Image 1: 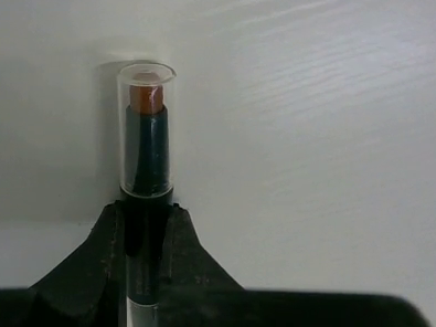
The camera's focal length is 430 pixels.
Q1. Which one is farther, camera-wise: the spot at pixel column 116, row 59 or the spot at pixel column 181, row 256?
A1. the spot at pixel column 116, row 59

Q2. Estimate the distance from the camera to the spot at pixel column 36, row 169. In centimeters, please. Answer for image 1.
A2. about 13.5 cm

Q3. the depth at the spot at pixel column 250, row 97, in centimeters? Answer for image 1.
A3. about 13.7 cm

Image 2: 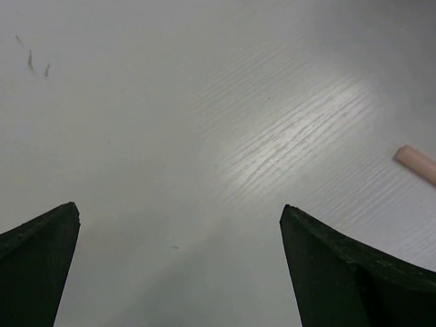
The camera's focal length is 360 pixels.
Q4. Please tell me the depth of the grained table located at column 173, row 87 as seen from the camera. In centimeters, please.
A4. about 29.0 cm

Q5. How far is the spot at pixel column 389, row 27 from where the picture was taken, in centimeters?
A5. about 30.3 cm

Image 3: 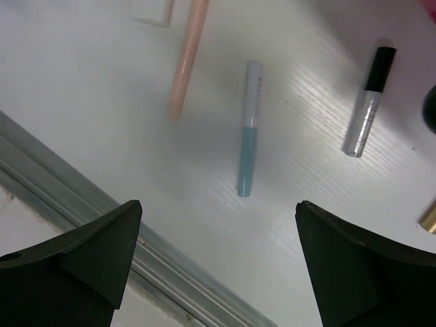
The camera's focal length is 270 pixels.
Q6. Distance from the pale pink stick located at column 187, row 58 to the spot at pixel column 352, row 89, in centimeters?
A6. about 14.6 cm

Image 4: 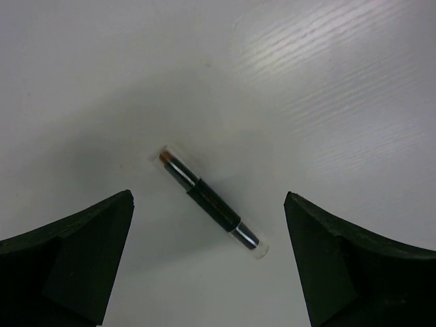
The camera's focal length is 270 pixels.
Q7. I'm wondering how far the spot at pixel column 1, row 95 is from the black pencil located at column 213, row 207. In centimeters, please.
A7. about 17.9 cm

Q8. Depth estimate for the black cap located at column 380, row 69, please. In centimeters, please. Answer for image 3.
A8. about 21.1 cm

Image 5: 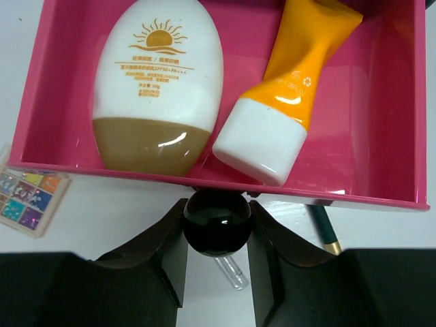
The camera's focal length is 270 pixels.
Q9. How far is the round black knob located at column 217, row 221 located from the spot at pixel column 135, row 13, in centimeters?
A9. about 10.0 cm

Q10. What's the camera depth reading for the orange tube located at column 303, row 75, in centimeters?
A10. about 12.6 cm

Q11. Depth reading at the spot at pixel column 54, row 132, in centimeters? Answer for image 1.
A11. about 12.9 cm

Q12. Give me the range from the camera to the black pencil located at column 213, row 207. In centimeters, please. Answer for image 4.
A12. about 21.1 cm

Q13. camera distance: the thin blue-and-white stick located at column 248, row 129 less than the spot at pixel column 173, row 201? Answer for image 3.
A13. yes

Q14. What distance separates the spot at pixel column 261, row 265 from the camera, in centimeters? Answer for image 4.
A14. about 24.1 cm

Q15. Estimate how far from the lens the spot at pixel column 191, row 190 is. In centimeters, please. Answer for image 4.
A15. about 20.8 cm

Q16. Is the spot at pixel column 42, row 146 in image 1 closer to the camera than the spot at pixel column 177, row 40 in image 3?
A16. yes

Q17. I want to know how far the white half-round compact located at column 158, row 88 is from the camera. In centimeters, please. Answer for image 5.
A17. about 11.2 cm

